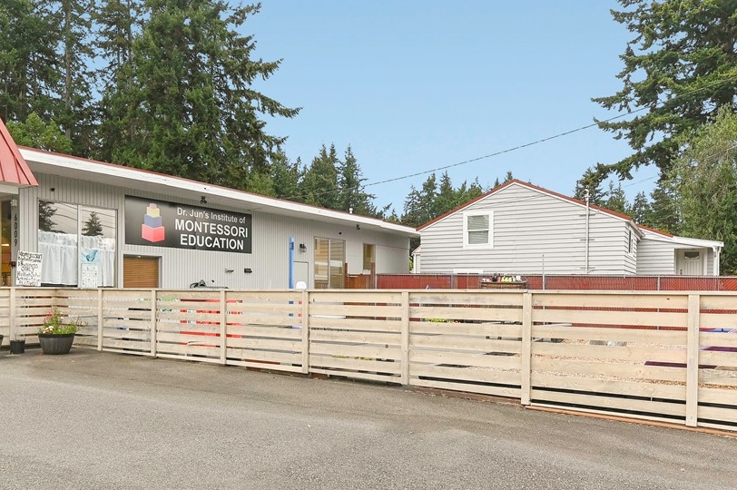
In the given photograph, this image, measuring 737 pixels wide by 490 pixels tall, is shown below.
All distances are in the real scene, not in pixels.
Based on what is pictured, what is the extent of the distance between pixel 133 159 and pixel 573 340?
24.5 metres

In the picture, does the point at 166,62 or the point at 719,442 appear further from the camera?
the point at 166,62

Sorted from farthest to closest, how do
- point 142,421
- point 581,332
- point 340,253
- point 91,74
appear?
point 91,74 > point 340,253 > point 581,332 > point 142,421

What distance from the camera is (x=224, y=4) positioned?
29973mm

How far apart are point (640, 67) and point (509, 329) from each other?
32.2 meters

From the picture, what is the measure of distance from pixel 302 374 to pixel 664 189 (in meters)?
24.6

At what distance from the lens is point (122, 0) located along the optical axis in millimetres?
30558

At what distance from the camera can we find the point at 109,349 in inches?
436

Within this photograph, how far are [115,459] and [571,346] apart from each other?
494 cm

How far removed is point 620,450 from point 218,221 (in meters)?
13.7

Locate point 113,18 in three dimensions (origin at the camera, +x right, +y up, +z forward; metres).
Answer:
(-13.36, 11.48, 30.55)

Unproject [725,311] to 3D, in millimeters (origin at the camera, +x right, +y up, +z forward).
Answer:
(3360, -697, 6337)

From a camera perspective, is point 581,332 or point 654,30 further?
point 654,30

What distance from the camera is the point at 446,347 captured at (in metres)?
7.79

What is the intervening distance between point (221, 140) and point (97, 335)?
18715 mm

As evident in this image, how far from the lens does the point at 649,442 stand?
567 cm

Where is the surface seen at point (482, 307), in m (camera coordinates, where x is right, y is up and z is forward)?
(1.31, -0.81, 7.62)

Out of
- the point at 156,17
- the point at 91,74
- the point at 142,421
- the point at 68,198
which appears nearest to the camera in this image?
the point at 142,421

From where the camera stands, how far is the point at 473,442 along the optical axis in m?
5.37

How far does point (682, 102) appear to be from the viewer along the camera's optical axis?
112 feet

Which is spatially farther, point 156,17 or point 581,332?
point 156,17

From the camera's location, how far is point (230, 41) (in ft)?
96.0

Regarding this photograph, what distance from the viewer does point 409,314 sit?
8.13 m
